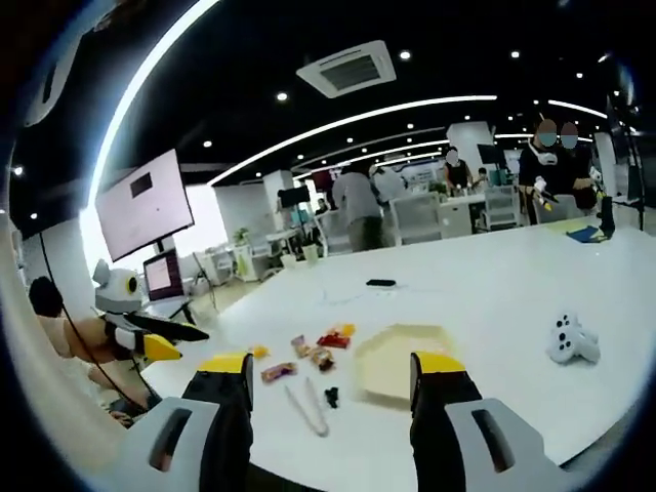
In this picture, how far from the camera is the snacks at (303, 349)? 0.486 metres
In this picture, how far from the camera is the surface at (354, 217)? 1.895 metres
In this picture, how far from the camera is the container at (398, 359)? 0.384 metres
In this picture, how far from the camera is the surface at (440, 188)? 2.900 metres
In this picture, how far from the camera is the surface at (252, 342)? 0.584 metres
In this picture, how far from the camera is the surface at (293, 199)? 4.055 metres
